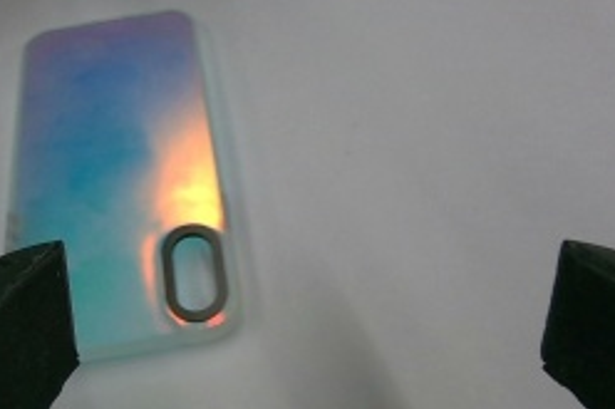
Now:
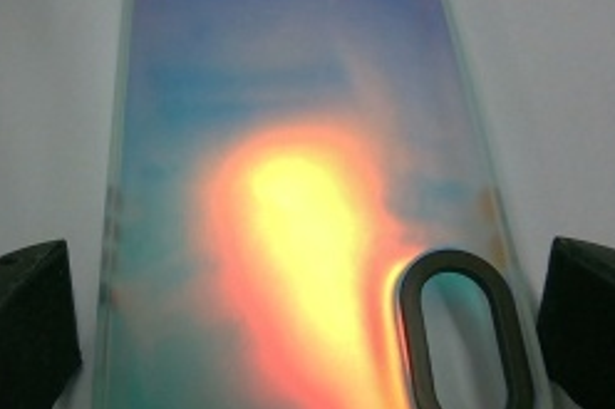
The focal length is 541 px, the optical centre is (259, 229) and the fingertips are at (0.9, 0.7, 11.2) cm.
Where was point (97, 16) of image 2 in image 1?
[3, 113]
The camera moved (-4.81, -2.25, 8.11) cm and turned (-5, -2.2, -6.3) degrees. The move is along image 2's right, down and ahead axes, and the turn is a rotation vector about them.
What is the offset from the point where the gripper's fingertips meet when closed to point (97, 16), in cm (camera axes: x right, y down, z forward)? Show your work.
Same point in image 1: (3, 113)
Lens distortion: small
With the camera's turn undone = (3, 113) rotated by (5, 2.2, 6.3) degrees = (39, 38)
Parallax in x = 39 - 97 = -58 px
Pixels from centre = 39 - 259 = -220 px
Depth = (focal length * move right - pixels from centre * move ahead) / parallax = (541 * (-4.81) - (-220) * 8.11) / (-58) = (-2602.21 - (-1784.2)) / (-58) = -818.01 / (-58) = 14.1 cm
Right of the camera = (x - centre x) * depth / focal length = (97 - 259) * 14.1 / 541 = -4.2 cm
Down from the camera = (y - centre y) * depth / focal length = (16 - 229) * 14.1 / 541 = -5.6 cm
From the fingertips = (right, down, depth) - fingertips = (-4.2, -5.6, 14.1) - (0.9, 0.7, 11.2) = (-5.1, -6.3, 2.9) cm
Between the fingers? no
